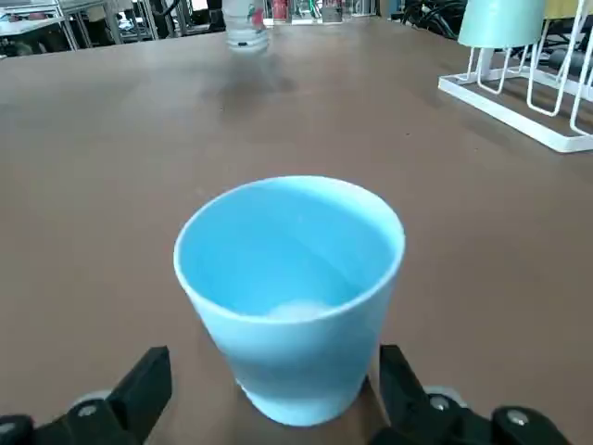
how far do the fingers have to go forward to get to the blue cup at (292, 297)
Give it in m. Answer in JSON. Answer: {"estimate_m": 0.026}
